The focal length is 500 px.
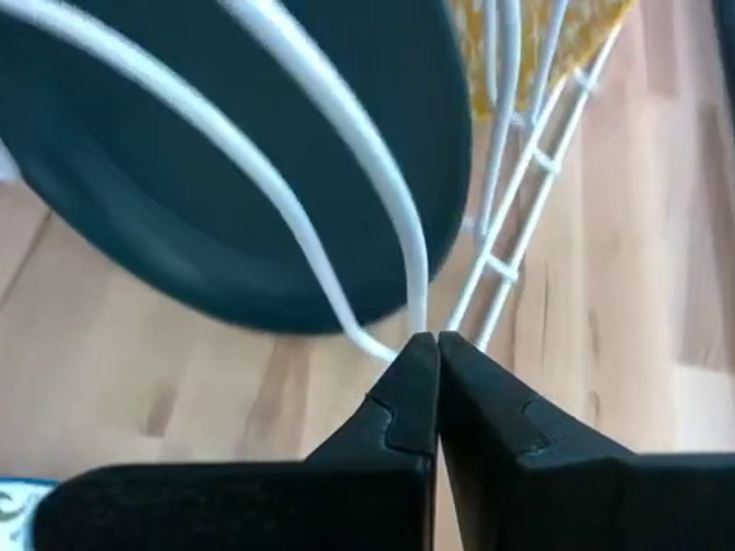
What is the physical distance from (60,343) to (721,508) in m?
0.244

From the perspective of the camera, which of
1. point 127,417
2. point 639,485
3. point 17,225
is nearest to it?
point 639,485

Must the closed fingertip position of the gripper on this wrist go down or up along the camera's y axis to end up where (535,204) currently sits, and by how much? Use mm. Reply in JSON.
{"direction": "up", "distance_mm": 56}

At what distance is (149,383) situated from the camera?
0.215 m

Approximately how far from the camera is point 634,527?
1.38 inches

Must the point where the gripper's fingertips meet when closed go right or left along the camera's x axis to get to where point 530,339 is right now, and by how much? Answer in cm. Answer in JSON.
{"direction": "right", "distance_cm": 5.8}

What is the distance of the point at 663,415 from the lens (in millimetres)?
217

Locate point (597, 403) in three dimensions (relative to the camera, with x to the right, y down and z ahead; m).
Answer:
(0.104, 0.058, 0.218)

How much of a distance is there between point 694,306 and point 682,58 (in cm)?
18.0

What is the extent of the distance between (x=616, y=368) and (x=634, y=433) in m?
0.030

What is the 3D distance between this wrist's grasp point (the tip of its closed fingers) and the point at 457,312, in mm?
126

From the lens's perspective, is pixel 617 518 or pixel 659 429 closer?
pixel 617 518

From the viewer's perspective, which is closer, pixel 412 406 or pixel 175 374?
pixel 412 406

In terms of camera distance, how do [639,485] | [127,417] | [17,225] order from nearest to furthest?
[639,485] → [127,417] → [17,225]

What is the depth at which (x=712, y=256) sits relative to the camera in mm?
251

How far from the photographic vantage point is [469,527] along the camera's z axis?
7.7 centimetres

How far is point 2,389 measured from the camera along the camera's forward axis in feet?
0.698

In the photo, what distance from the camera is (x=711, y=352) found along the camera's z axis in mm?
230

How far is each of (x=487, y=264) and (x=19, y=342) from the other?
21.1 centimetres

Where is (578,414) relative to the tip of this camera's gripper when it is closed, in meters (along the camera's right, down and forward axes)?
(0.076, 0.044, 0.108)

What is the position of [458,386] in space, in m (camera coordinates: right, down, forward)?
(0.015, 0.018, 0.080)

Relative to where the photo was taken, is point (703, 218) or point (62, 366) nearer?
point (62, 366)

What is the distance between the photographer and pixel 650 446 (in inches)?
8.32

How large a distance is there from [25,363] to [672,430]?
282mm

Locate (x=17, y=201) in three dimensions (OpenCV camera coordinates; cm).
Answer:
(-16.7, -3.6, 24.9)

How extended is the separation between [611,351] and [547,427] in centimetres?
18.9

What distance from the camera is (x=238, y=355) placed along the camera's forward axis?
22.1cm
